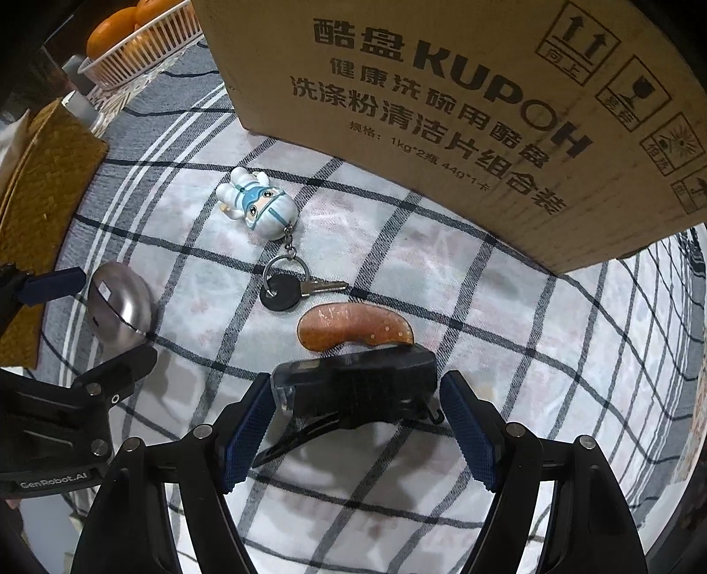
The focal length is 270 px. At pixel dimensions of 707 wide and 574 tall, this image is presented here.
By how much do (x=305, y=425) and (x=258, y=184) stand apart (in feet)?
0.423

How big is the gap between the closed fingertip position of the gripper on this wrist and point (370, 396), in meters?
0.021

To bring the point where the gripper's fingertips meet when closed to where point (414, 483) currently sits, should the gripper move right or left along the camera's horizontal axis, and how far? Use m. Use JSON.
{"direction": "right", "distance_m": 0.031}

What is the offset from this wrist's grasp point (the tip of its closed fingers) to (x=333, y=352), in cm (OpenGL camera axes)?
(-1.3, 1.3, -0.4)

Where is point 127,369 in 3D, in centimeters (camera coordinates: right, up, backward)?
(-10.4, -3.0, -8.8)

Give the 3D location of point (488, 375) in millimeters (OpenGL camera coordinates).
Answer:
(73, -40, -135)

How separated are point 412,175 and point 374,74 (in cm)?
6.4

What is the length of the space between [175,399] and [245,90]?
0.179 m

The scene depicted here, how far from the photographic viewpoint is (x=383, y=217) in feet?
0.474

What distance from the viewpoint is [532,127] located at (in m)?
0.063

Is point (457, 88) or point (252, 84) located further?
point (252, 84)

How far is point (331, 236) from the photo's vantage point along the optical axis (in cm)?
14.2

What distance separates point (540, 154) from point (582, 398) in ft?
0.540

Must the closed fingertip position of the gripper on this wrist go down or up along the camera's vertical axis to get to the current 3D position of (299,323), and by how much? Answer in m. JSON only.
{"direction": "up", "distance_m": 0.027}

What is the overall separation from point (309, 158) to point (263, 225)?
60 mm

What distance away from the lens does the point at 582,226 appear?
0.293 feet

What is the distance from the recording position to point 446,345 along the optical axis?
0.137m

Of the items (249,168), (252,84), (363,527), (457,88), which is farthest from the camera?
(249,168)

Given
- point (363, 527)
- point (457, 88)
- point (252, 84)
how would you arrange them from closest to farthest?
1. point (457, 88)
2. point (252, 84)
3. point (363, 527)

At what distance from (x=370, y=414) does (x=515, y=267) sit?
11.9 cm

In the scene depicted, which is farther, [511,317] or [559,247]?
[511,317]

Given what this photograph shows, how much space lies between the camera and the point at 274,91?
3.94 inches

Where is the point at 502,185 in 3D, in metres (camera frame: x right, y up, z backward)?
(0.065, 0.053, -0.101)

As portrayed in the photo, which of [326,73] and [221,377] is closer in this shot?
[326,73]

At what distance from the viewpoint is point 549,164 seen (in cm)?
7.3

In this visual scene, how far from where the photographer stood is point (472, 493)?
126 mm

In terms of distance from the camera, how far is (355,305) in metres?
0.129
